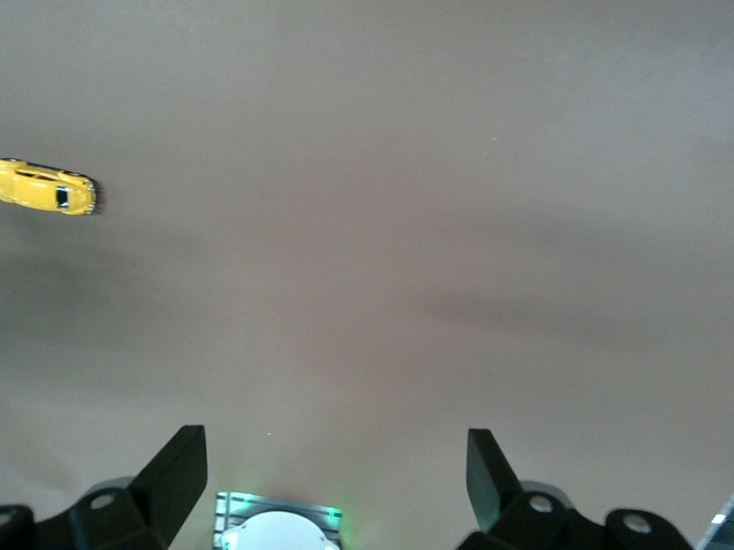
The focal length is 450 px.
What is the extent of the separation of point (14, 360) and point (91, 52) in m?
0.424

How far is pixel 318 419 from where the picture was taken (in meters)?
0.625

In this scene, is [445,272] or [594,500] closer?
[445,272]

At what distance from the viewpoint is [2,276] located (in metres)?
0.554

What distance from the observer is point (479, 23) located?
0.439 meters

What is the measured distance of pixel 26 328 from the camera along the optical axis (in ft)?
1.905

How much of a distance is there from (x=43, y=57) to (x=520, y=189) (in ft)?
1.735

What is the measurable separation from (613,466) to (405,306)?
0.406m

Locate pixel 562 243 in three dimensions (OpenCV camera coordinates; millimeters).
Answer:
(227, -39, 521)

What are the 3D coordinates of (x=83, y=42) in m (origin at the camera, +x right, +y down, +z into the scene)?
(-0.296, -0.242, 0.454)

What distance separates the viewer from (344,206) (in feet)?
1.677

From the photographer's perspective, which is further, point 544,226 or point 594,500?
point 594,500

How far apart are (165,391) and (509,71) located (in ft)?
1.929

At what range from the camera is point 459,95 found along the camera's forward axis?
0.465m

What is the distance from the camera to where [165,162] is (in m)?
0.497

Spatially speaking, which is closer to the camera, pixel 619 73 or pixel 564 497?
pixel 619 73

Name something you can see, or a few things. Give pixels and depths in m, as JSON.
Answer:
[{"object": "car", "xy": [48, 188], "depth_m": 0.484}, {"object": "green-lit base plate", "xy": [240, 505], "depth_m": 0.692}]

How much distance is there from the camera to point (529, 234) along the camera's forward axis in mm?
519
